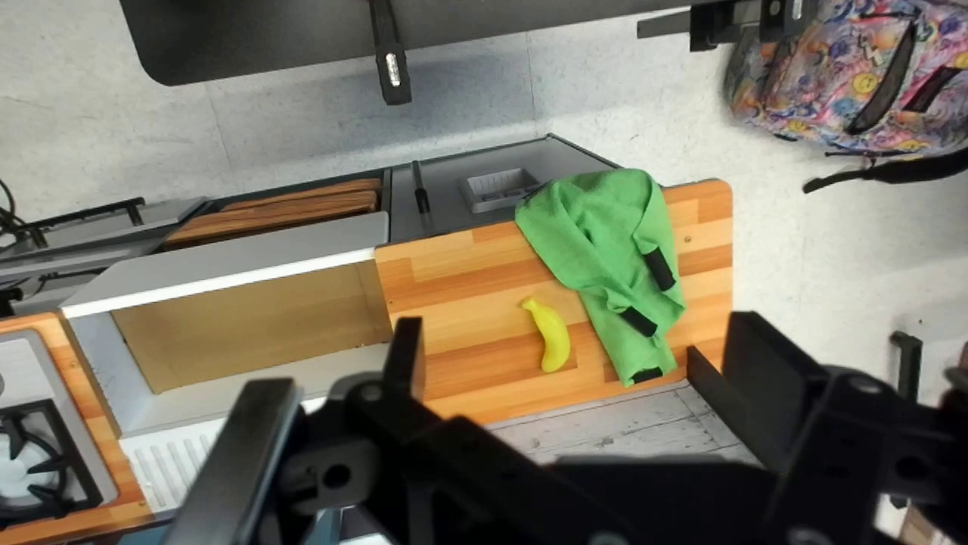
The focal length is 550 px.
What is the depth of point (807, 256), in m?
1.31
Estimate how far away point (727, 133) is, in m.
1.17
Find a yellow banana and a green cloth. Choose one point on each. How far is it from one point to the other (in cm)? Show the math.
Yellow banana: pixel (551, 337), depth ≈ 61.0 cm
Green cloth: pixel (604, 234), depth ≈ 57.0 cm
Difference across the image ≈ 12.2 cm
Depth difference = 61.0 - 57.0 = 4.0 cm
Straight-line distance = sqrt(difference across the image^2 + depth difference^2) = sqrt(12.2^2 + 4.0^2) = 12.8 cm
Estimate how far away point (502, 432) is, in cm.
65.6
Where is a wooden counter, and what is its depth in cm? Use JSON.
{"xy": [453, 279], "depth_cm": 59.6}
